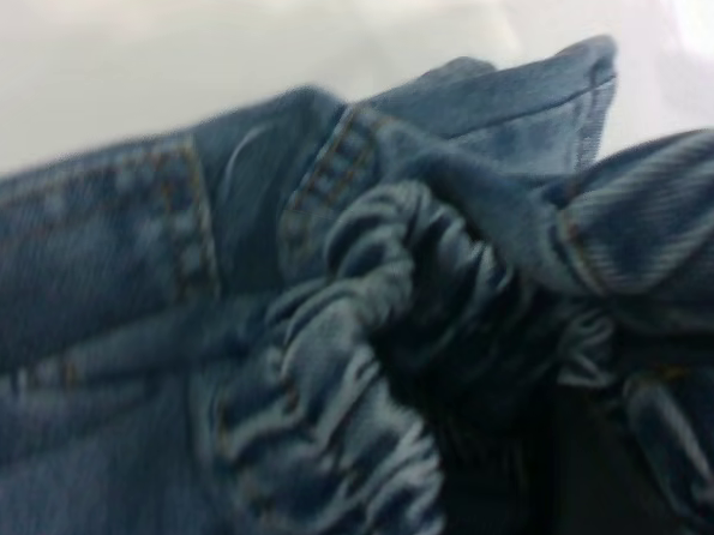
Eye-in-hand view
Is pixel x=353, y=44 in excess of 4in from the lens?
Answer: Yes.
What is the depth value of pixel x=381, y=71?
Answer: 23.0cm.
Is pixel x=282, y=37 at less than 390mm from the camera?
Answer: Yes.
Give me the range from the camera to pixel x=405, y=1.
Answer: 24.0cm.
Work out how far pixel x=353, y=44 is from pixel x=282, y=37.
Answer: 2.4cm.
